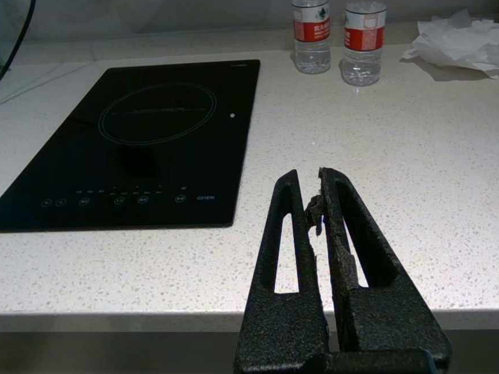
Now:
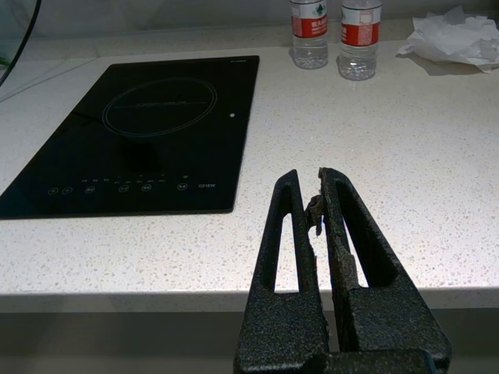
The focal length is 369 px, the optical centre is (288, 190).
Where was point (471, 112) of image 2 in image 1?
[479, 120]
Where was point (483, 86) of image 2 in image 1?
[491, 92]
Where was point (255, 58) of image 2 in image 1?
[256, 62]
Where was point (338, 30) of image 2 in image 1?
[341, 34]
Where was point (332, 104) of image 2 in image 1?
[336, 111]
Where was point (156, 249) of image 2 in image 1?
[153, 266]
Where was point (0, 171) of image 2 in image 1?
out of view
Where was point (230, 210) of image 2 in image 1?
[230, 224]
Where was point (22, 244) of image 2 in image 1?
[12, 260]
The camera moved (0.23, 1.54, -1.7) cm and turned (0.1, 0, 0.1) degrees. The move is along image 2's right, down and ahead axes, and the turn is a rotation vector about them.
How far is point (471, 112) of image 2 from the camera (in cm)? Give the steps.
Match in image 1: (479, 120)
Lens distortion: small
With the camera's turn undone = (479, 120) rotated by (-0.1, 0, -0.1) degrees = (479, 120)
Parallax in x = 479 - 471 = 8 px, too small to triangulate
Depth by eye ~ 54.3 cm
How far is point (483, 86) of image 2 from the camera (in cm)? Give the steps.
Match in image 1: (491, 92)
Lens distortion: small
With the camera's turn undone = (491, 92) rotated by (-0.1, 0, -0.1) degrees = (491, 92)
Parallax in x = 491 - 483 = 8 px, too small to triangulate
Depth by eye ~ 59.5 cm
